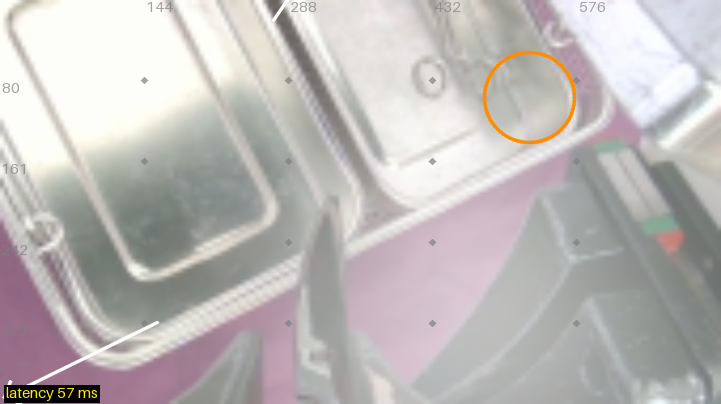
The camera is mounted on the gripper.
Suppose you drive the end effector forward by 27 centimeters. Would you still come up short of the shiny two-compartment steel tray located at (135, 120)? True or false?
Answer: False
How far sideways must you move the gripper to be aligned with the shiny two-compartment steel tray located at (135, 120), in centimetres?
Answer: 9.5 centimeters to the left
